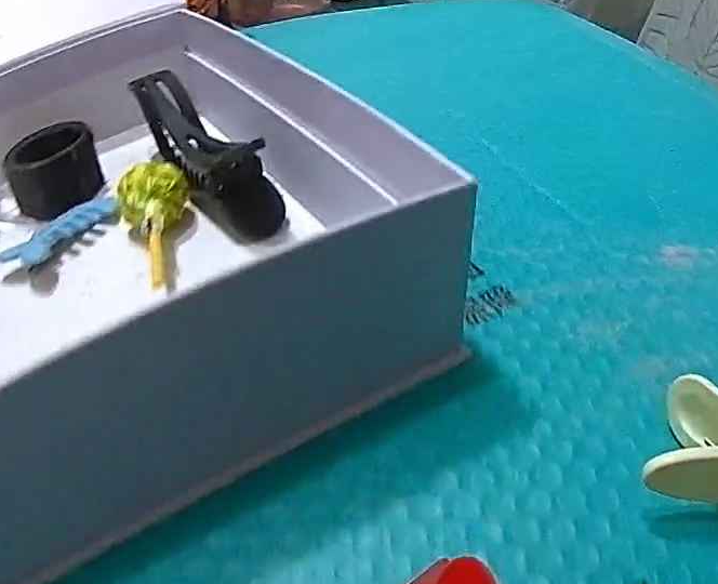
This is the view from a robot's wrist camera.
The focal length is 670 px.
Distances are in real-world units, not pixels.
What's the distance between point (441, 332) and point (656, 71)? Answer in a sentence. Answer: The vector from point (441, 332) to point (656, 71) has a length of 28.1cm.
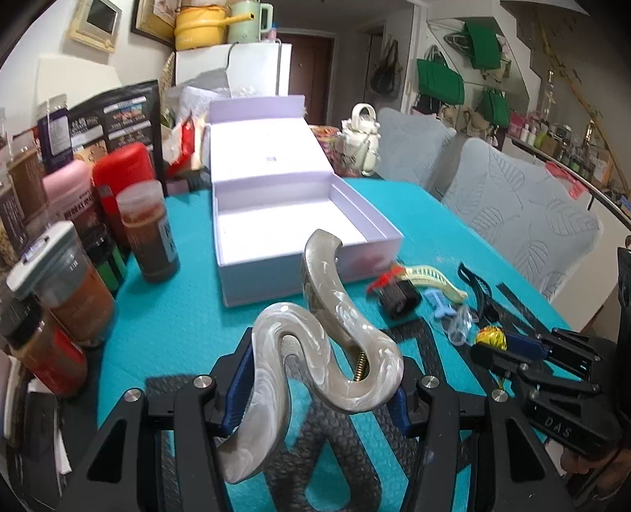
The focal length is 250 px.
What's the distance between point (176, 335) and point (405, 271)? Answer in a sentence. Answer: The vector from point (176, 335) to point (405, 271) has a length of 27.6cm.
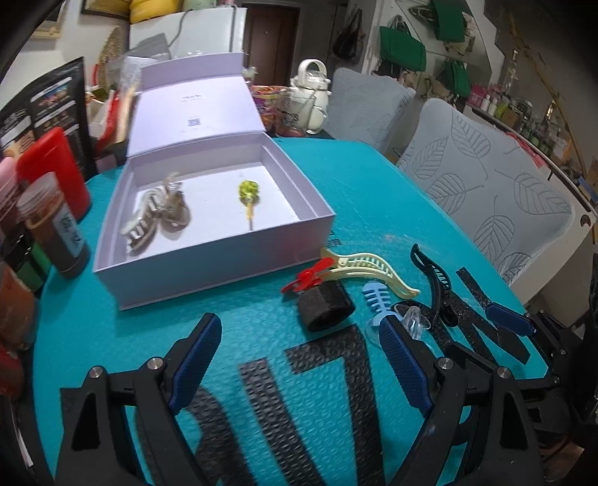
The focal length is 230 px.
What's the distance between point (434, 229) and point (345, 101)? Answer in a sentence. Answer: The vector from point (434, 229) to point (345, 101) has a length of 71.9cm.
